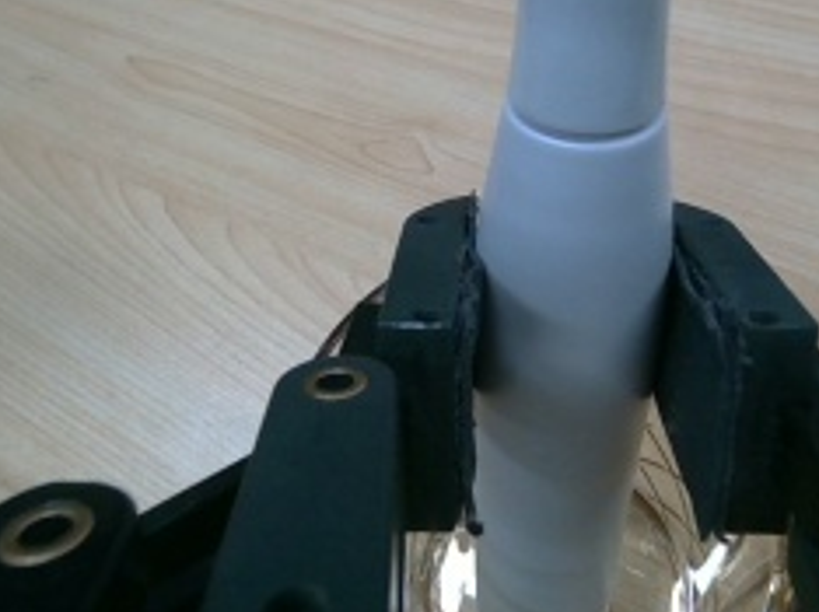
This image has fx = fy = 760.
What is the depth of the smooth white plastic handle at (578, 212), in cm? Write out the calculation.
Real size ≈ 2.1 cm
Edges: (481, 210), (670, 215)
Size in pixels = sqrt((670 - 481)^2 + (215 - 210)^2) = 189 px
Depth = focal length * real size / size in pixels = 760 * 2.1 / 189 = 8.4 cm
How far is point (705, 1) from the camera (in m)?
0.318
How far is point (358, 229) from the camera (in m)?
0.262
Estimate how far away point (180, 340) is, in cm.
24.3
